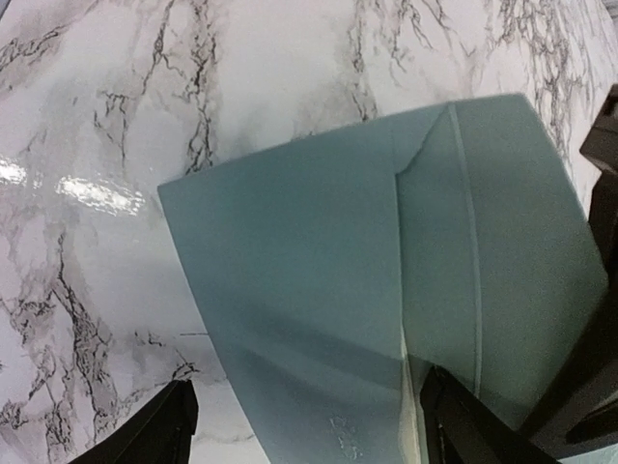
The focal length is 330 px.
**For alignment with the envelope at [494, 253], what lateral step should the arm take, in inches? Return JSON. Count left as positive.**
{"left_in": -1.5}

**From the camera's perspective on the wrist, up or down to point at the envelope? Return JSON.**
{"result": "up"}

